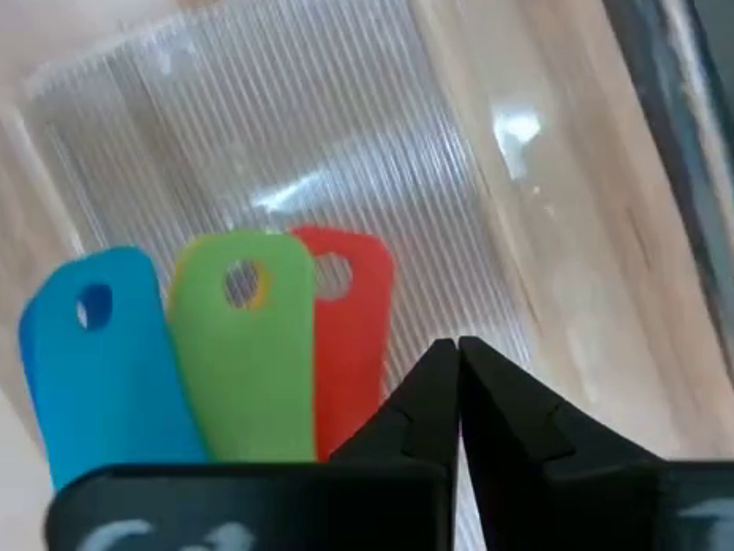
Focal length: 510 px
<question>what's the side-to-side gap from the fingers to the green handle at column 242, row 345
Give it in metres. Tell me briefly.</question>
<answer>Just about 0.044 m left.</answer>
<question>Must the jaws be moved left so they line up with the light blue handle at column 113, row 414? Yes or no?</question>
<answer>yes</answer>
